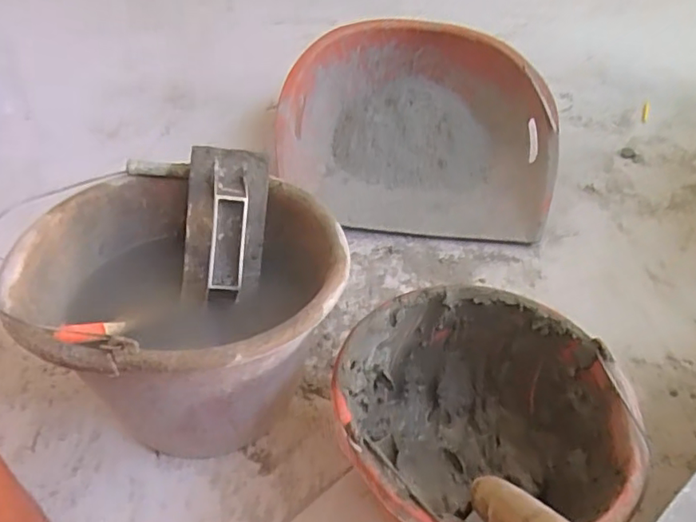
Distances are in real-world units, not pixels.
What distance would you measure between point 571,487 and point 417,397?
0.535ft

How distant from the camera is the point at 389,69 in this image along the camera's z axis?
101.7 centimetres

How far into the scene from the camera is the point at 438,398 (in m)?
0.567

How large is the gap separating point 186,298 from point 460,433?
30.1 cm

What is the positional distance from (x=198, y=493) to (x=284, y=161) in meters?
0.500

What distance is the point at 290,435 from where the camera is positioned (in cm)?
59.2

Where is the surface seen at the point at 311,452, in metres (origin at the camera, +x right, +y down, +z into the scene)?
(-0.036, 0.193, 0.577)

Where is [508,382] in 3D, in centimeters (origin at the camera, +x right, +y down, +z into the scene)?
(15.9, 12.1, 56.4)

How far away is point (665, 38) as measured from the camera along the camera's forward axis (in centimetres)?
141.5

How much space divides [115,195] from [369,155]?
0.457 meters

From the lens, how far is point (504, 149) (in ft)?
3.059

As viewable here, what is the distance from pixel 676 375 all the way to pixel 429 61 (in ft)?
2.165

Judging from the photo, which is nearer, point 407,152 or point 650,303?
point 650,303

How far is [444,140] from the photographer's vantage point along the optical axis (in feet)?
3.104

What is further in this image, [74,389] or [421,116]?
[421,116]

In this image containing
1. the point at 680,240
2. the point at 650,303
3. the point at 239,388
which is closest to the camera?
the point at 239,388

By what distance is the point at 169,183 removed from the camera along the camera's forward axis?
0.588 meters

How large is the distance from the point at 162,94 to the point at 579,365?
1002mm

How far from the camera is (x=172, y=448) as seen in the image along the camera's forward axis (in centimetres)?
54.9

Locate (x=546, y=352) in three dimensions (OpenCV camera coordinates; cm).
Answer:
(18.9, 8.7, 53.9)

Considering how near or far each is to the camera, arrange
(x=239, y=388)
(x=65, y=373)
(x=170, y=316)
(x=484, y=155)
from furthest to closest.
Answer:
(x=484, y=155) → (x=65, y=373) → (x=170, y=316) → (x=239, y=388)

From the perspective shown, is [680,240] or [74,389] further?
[680,240]

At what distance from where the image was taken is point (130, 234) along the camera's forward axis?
0.600 metres
